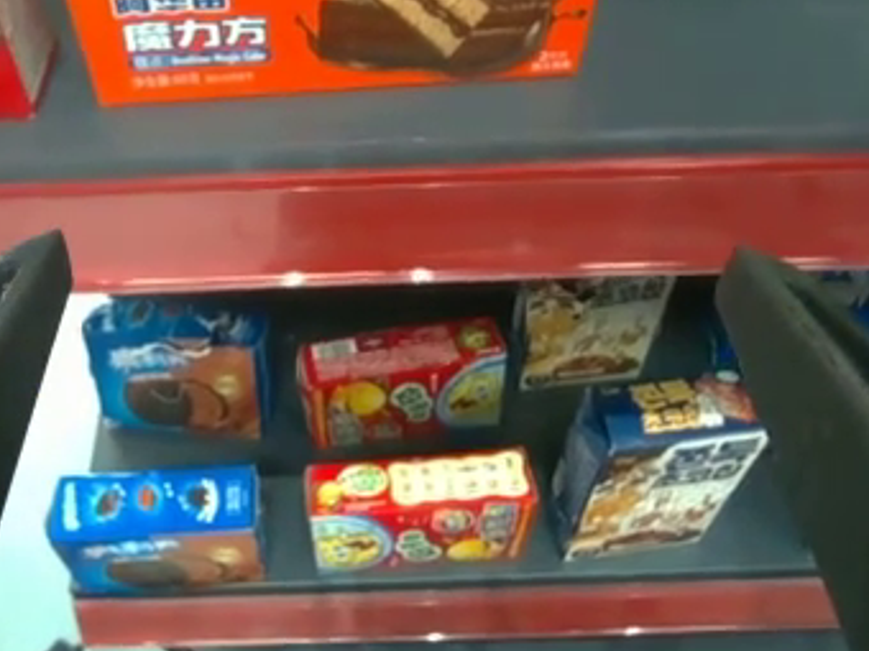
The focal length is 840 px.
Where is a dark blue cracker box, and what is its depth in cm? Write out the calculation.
Pixel: (154, 532)
Endpoints: (50, 537), (256, 525)
Span in the image = √((256 - 50)² + (537 - 525)²) = 206 px
Real span ≈ 12.7 cm
Depth = focal length × real span / span in the image = 840 × 12.7 / 206 = 51.8 cm
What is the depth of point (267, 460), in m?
0.625
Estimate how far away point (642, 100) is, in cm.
27.8
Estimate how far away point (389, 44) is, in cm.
27.3
